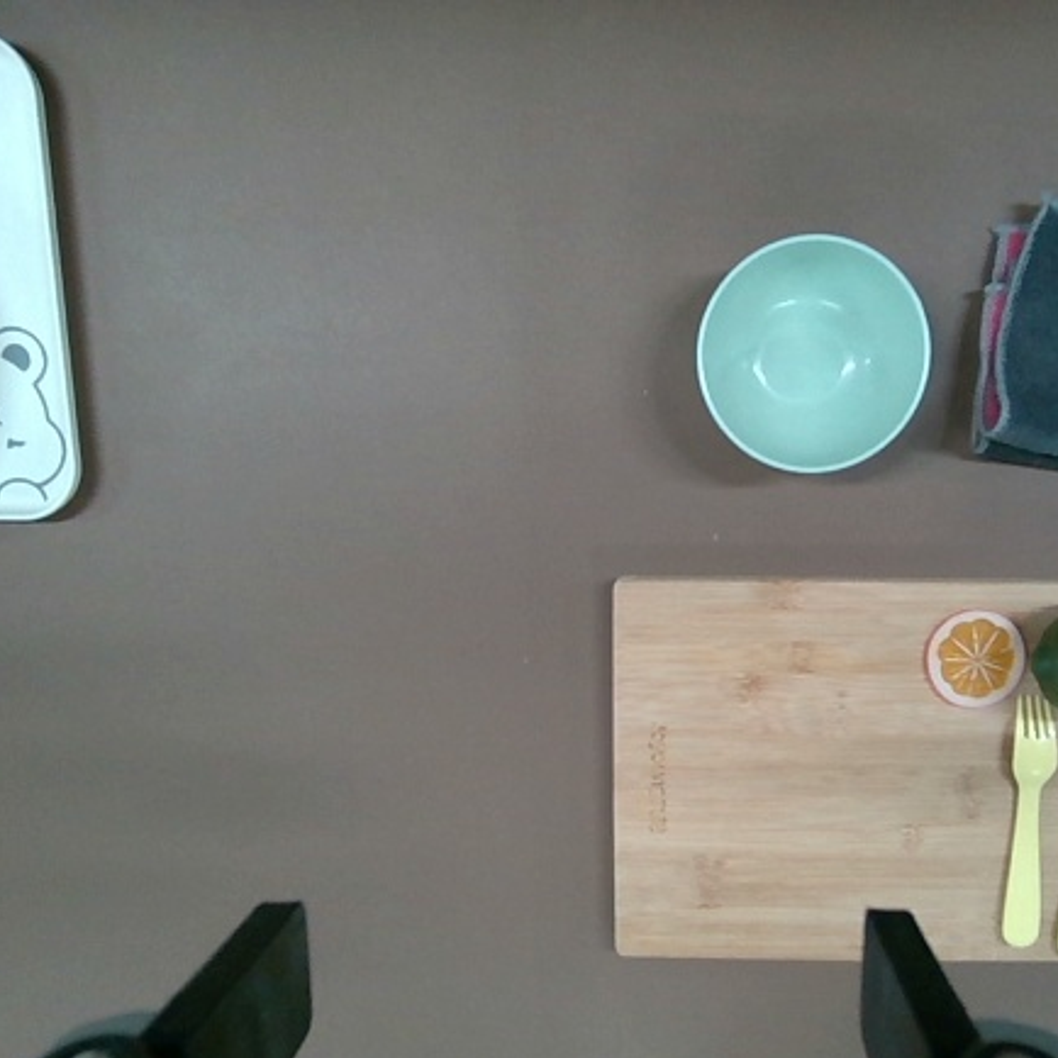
Q1. Between saying the cutting board at pixel [800, 786] is on the photo's right and saying it is on the photo's left, which is the mistake, the first or the second?
A1. the second

Q2. In photo terms, if a rope tied to the cutting board at pixel [800, 786] is pulled leftwards, does the cutting board at pixel [800, 786] move away from the centre or toward the centre?
A2. toward the centre

